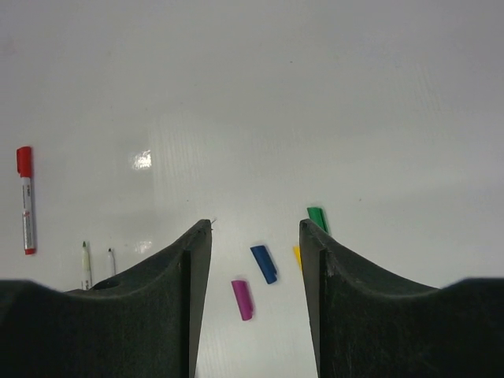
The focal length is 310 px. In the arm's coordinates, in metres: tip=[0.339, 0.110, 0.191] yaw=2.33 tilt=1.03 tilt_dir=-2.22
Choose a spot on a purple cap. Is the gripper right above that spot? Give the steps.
Purple cap: pixel (240, 287)
Spot straight below the gripper: (301, 227)
Offset right in the image: about -0.064 m
Offset up in the image: about -0.062 m
Image right, in the arm's axes = (cos(yaw), sin(yaw)) = (cos(2.33), sin(2.33)) = (-0.688, 0.725)
Image up, in the arm's axes = (-sin(yaw), cos(yaw)) = (-0.725, -0.688)
Move = offset right * image right + offset up * image up = -0.064 * (-0.688, 0.725) + (-0.062) * (-0.725, -0.688) = (0.089, -0.004) m
Target = tip + move = (0.339, 0.110) + (0.089, -0.004) = (0.428, 0.106) m
Length of the move = sqrt(0.089^2 + (-0.004)^2) = 0.089 m
Lined up (within 0.02 m)? 0.089 >= 0.02, so no
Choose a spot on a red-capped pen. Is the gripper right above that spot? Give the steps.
Red-capped pen: pixel (24, 153)
Spot straight below the gripper: (301, 227)
Offset right in the image: about -0.359 m
Offset up in the image: about 0.097 m
Image right, in the arm's axes = (cos(yaw), sin(yaw)) = (cos(2.33), sin(2.33)) = (-0.688, 0.725)
Image up, in the arm's axes = (-sin(yaw), cos(yaw)) = (-0.725, -0.688)
Move = offset right * image right + offset up * image up = -0.359 * (-0.688, 0.725) + 0.097 * (-0.725, -0.688) = (0.177, -0.327) m
Target = tip + move = (0.339, 0.110) + (0.177, -0.327) = (0.516, -0.217) m
Length of the move = sqrt(0.177^2 + (-0.327)^2) = 0.372 m
Lined up (within 0.02 m)? 0.372 >= 0.02, so no
